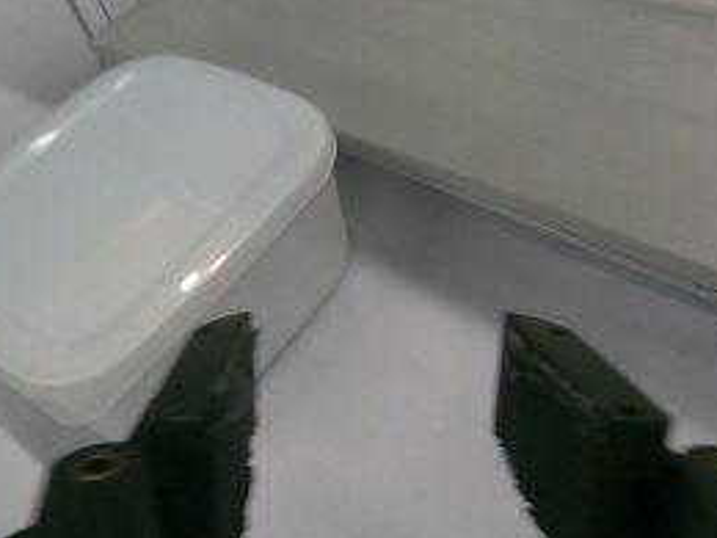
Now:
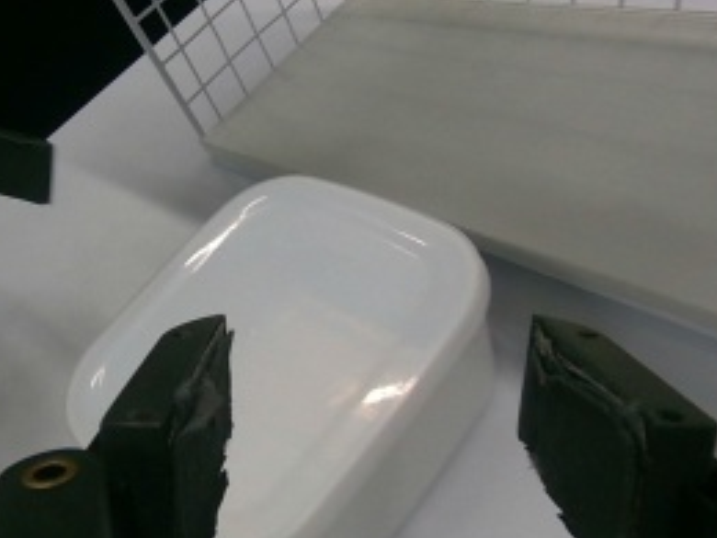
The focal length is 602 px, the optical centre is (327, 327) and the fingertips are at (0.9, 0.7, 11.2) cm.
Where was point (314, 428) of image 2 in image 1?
[146, 278]
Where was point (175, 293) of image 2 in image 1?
[26, 166]
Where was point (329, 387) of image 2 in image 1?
[154, 253]
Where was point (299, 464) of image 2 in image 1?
[128, 307]
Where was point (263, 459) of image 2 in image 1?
[91, 306]
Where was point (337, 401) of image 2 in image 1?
[162, 264]
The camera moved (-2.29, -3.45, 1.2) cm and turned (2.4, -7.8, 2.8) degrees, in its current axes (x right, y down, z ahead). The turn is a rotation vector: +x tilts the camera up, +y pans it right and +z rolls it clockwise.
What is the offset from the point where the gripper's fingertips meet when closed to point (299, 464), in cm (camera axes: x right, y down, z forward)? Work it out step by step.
In image 1: (128, 307)
Lens distortion: small
With the camera's turn undone = (128, 307) rotated by (-2.4, 7.8, -2.8) degrees = (215, 340)
Parallax in y = 340 - 464 = -124 px
Pixels from centre = 340 - 327 = 13 px
Depth = (focal length · move down - pixels from centre · move ahead) / parallax = (602 · (-3.45) - 13 · 1.2) / (-124) = (-2076.9 - 15.6) / (-124) = -2092.5 / (-124) = 16.9 cm
Right of the camera = (x - centre x) · depth / focal length = (299 - 327) · 16.9 / 602 = -0.8 cm
Down from the camera = (y - centre y) · depth / focal length = (464 - 327) · 16.9 / 602 = 3.8 cm
From the fingertips = (right, down, depth) - fingertips = (-0.8, 3.8, 16.9) - (0.9, 0.7, 11.2) = (-1.7, 3.1, 5.7) cm
Between the fingers? no
